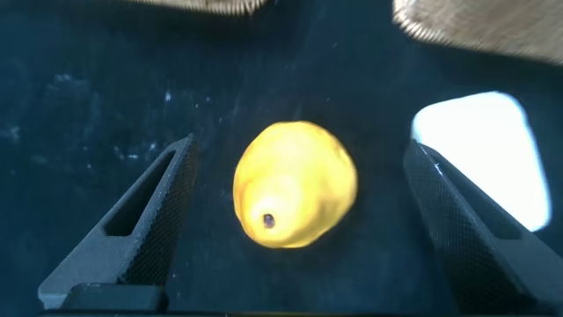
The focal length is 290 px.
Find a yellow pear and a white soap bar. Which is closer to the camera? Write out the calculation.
Yellow pear: at (295, 184), depth ≈ 12.6 cm
White soap bar: at (479, 154), depth ≈ 16.4 cm
Depths: 12.6 < 16.4
Closer: yellow pear
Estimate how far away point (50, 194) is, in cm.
20.9
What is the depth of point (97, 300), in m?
0.063
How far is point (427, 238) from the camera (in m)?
0.185
